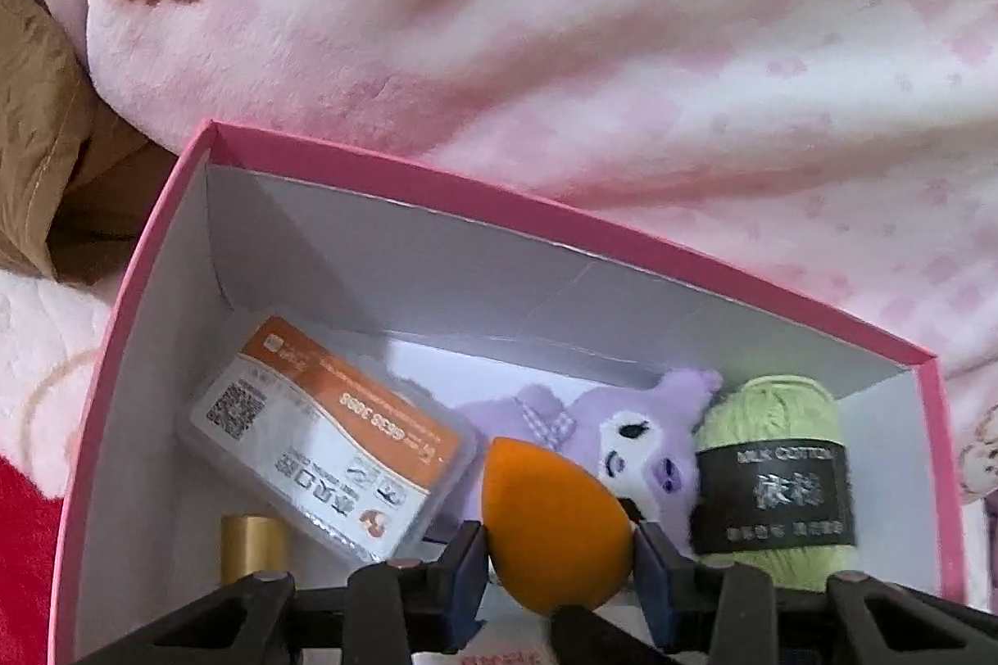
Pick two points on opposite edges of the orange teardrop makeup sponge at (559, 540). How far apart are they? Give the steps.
Actual span ~ 4.0 cm
Edge pixels: (545, 449), (569, 603)
Span in pixels = sqrt((569 - 545)**2 + (603 - 449)**2) = 156 px
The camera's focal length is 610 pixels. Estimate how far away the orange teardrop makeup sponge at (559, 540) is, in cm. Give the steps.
Depth = focal length * actual span / span in pixels = 610 * 4.0 / 156 = 15.6 cm
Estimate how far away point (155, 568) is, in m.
0.150
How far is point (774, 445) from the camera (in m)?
0.227
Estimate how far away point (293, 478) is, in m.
0.176
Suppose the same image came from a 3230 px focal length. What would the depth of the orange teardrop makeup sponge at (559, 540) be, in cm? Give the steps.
Depth = focal length * actual span / span in pixels = 3230 * 4.0 / 156 = 82.8 cm
